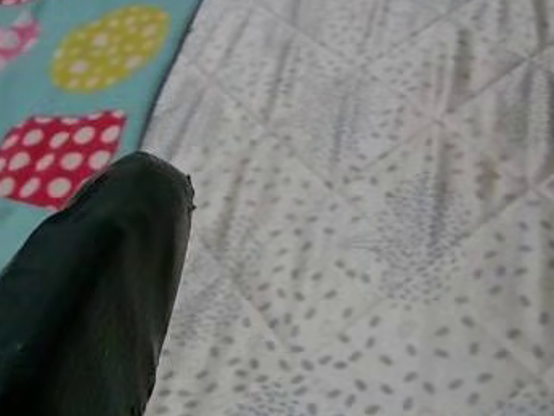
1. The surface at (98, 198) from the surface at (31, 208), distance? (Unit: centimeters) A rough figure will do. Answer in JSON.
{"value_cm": 52}
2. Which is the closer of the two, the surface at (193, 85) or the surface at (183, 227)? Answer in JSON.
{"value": "surface at (183, 227)"}
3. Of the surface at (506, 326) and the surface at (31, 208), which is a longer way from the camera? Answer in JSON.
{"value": "surface at (31, 208)"}
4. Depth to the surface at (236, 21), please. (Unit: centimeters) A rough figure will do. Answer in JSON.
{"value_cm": 67}
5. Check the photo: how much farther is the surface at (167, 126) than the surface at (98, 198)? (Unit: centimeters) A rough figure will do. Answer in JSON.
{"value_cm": 51}
